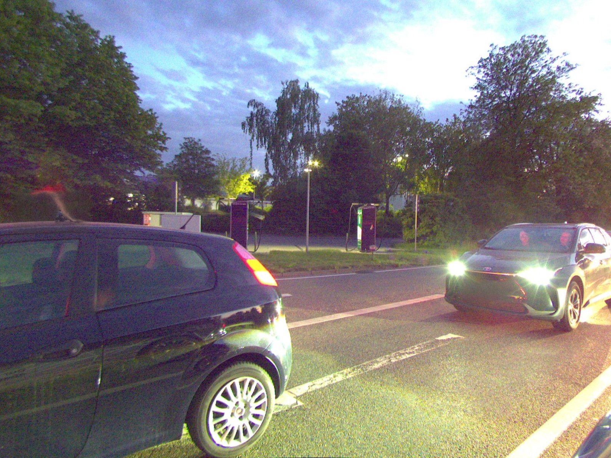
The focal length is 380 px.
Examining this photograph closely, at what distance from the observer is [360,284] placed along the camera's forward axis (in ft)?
31.3

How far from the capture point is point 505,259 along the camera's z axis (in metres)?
5.85

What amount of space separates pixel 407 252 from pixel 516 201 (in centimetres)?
1522

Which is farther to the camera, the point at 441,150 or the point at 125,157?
the point at 441,150

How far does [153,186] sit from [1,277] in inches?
1355

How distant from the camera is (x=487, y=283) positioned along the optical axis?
5.65 metres

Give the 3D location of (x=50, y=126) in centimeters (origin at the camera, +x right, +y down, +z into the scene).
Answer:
(-1250, -484, 1891)

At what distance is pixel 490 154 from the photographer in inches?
1382

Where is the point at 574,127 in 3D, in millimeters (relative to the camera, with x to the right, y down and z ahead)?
(25244, -9151, 34853)

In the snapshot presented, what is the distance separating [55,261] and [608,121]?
45.5 meters

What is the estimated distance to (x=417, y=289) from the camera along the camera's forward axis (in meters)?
8.95

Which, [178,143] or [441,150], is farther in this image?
[441,150]

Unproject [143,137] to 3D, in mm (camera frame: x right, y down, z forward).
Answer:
(-8855, -4808, 20993)

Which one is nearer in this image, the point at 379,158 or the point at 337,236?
the point at 337,236

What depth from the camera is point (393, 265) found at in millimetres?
13579

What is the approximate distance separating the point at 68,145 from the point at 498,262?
74.7ft

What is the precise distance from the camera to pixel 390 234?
39.0m

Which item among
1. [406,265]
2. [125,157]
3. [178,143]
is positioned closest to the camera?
[406,265]

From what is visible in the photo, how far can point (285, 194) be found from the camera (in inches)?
1376

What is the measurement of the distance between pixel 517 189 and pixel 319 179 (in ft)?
55.2

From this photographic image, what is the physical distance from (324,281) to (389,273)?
277 centimetres

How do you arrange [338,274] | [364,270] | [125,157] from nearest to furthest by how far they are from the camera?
[338,274]
[364,270]
[125,157]

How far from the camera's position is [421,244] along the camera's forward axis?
910 inches
